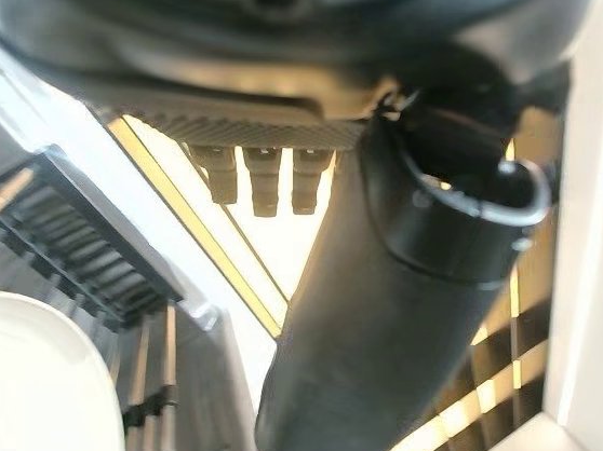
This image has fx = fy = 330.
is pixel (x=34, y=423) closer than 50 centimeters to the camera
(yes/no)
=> yes
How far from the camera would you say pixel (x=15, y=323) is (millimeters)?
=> 197 millimeters
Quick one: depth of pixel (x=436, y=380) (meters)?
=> 0.069 meters
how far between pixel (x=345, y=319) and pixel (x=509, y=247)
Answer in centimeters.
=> 3.3 centimeters
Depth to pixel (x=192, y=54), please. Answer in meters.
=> 0.049 meters
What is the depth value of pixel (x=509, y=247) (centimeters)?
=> 5.3 centimeters
